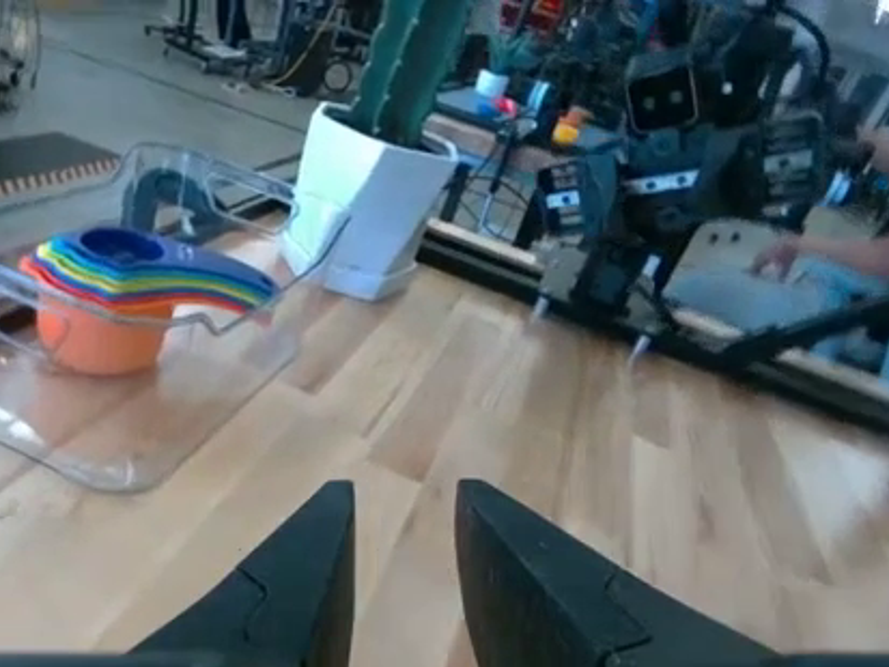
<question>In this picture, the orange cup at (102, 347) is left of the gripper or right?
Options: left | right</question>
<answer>left</answer>
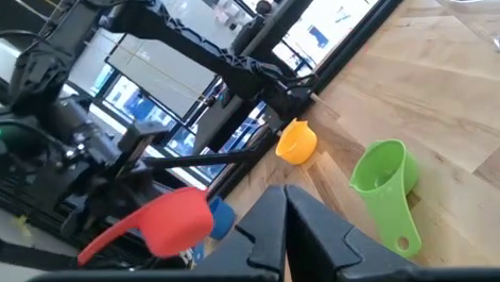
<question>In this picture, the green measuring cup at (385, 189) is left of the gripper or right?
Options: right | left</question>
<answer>right</answer>
